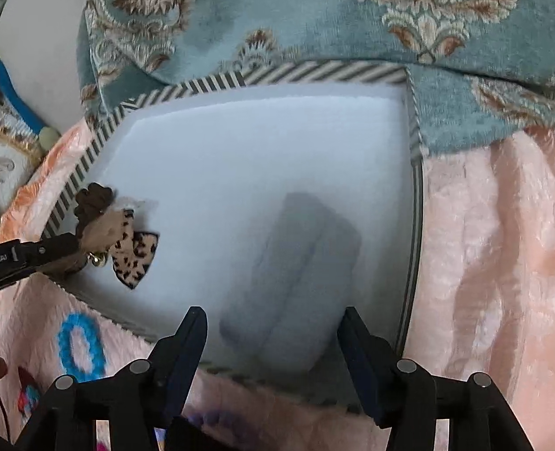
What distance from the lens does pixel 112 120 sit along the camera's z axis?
280 millimetres

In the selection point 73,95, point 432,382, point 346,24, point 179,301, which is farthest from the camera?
point 73,95

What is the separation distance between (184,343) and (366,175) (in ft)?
0.484

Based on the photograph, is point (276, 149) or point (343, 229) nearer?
point (343, 229)

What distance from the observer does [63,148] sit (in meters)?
0.368

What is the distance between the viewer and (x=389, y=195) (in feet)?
0.526

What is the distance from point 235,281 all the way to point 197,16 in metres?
0.282

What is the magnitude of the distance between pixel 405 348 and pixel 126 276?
0.189 meters

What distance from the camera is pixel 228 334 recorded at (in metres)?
0.140

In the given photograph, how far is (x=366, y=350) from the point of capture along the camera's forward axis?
0.082 m

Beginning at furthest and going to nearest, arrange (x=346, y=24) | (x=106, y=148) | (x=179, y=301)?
(x=106, y=148) > (x=346, y=24) > (x=179, y=301)

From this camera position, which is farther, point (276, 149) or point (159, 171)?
point (159, 171)

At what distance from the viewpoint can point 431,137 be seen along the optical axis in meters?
0.177

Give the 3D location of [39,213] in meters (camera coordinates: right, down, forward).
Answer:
(-0.374, -0.027, 0.305)

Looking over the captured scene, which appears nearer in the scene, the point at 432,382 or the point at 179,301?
the point at 432,382

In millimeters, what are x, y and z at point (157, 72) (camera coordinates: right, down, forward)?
(-152, -201, 285)

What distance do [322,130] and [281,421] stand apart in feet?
0.656

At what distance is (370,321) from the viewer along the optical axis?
0.127m

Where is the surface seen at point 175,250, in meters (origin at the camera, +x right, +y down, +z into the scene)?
(-0.073, 0.017, 0.184)

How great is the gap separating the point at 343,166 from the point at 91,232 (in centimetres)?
19.9

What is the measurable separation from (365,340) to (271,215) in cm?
10.7

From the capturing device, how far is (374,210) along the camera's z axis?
0.519ft

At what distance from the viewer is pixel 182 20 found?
235 mm
